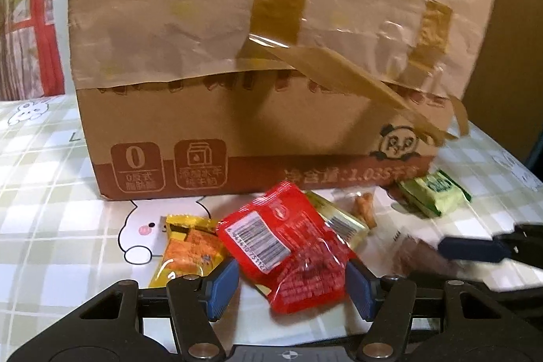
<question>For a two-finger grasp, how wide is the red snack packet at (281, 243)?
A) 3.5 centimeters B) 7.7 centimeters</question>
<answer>B) 7.7 centimeters</answer>
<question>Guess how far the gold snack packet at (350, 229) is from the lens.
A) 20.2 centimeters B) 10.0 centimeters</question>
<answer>A) 20.2 centimeters</answer>
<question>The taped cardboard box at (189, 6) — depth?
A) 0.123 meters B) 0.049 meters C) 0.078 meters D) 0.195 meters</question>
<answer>A) 0.123 meters</answer>
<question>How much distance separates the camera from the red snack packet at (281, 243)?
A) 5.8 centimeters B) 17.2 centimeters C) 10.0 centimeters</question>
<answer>B) 17.2 centimeters</answer>
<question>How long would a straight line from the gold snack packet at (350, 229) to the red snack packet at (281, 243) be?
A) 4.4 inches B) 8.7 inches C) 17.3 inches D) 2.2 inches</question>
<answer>D) 2.2 inches</answer>
